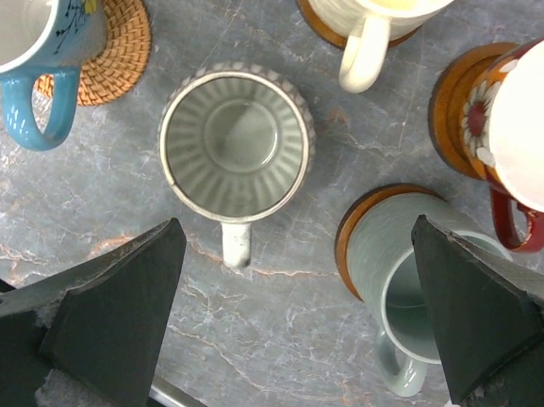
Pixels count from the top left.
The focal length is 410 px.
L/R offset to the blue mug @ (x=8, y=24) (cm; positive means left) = +18.1
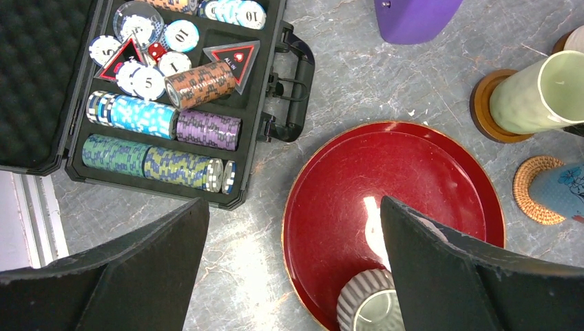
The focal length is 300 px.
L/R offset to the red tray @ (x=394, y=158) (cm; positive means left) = -14.1
